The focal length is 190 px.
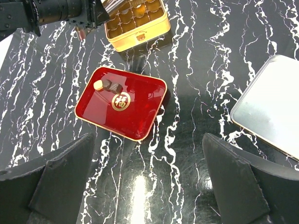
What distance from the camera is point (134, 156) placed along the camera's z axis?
0.456 m

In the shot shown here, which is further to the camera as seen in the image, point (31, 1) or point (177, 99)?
point (177, 99)

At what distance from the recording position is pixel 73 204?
0.109m

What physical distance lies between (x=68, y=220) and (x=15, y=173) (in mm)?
45

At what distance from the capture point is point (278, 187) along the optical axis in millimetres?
62

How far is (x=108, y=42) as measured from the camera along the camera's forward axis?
0.620 meters

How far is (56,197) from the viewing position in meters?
0.090

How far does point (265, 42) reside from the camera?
0.450 meters

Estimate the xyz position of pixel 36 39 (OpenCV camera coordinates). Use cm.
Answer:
(-45.2, -29.0, 76.0)

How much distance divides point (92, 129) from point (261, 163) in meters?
0.484

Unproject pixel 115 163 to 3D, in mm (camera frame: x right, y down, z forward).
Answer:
(-83, 127, 464)

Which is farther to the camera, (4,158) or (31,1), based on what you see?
(4,158)

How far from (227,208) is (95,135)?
451mm

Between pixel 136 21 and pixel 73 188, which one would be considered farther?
pixel 136 21

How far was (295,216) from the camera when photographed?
5.8cm

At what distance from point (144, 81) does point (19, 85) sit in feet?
1.624

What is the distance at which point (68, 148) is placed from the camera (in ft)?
0.357
